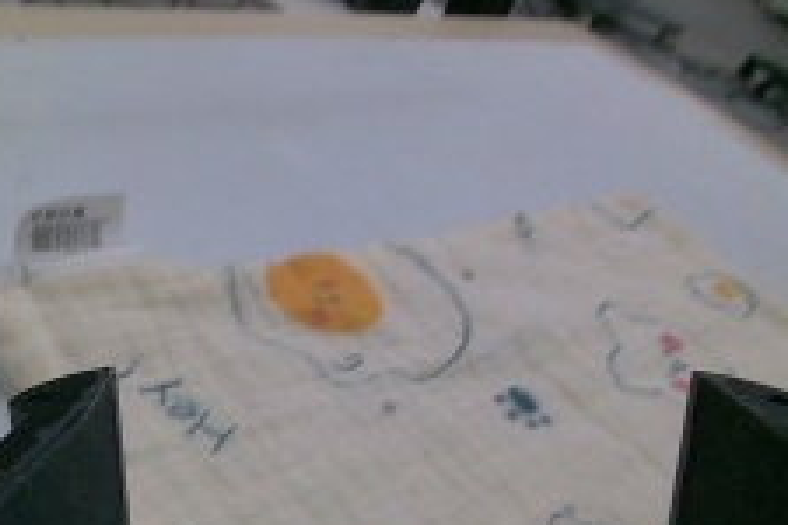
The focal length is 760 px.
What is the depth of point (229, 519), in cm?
16.8
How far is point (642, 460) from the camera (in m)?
0.223
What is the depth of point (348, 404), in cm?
20.5
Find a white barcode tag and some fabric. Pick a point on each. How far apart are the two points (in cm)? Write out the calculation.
White barcode tag: pixel (71, 229), depth ≈ 21.2 cm
Fabric: pixel (404, 404), depth ≈ 21.1 cm
Gap across the image ≈ 10.5 cm
Depth gap = 21.2 - 21.1 = 0.1 cm
Distance = sqrt(gap across the image^2 + depth gap^2) = sqrt(10.5^2 + 0.1^2) = 10.5 cm
